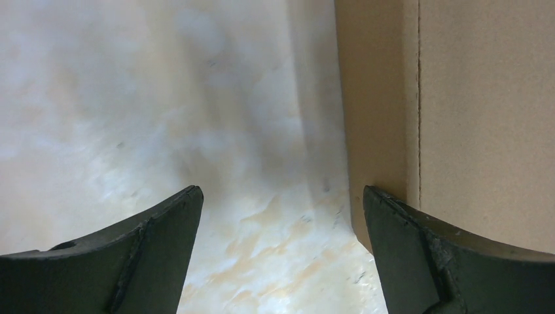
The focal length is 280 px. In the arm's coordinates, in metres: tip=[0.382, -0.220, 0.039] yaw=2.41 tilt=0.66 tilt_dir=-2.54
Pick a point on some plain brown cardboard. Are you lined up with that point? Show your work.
Plain brown cardboard: pixel (451, 146)
Spot straight below the gripper: (275, 181)
Gap right in the image ≈ 0.067 m
Gap up in the image ≈ 0.030 m
Image right, in the arm's axes = (cos(yaw), sin(yaw)) = (cos(2.41), sin(2.41)) = (-0.744, 0.668)
Image up, in the arm's axes = (-sin(yaw), cos(yaw)) = (-0.668, -0.744)
Move = gap right × image right + gap up × image up = 0.067 × (-0.744, 0.668) + 0.030 × (-0.668, -0.744) = (-0.070, 0.022) m
Target = tip + move = (0.382, -0.220) + (-0.070, 0.022) = (0.312, -0.198) m
Distance to move = √((-0.070)² + 0.022²) = 0.073 m
Lined up (within 0.02 m)? 0.073 ≥ 0.02, so no
